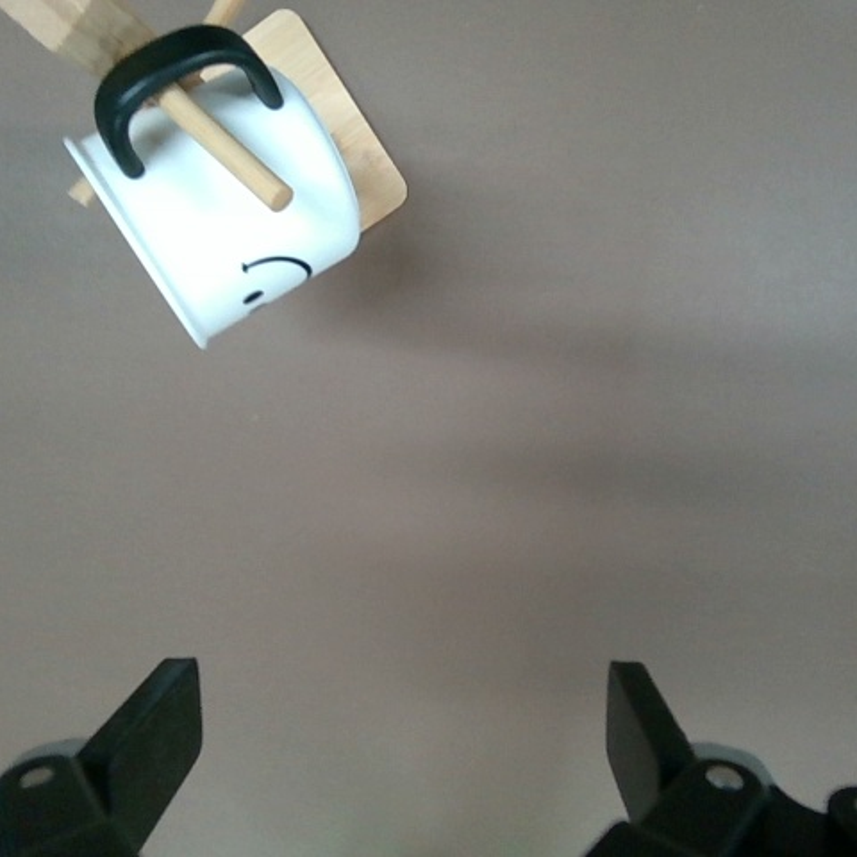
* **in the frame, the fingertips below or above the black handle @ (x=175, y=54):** below
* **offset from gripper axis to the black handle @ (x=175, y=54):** 3.1 inches to the left, then 7.1 inches up
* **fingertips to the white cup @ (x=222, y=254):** 3.1 inches to the left, then 4.9 inches up, then 4.6 inches forward
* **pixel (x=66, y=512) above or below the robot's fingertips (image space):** above
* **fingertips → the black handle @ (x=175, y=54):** 8.3 inches
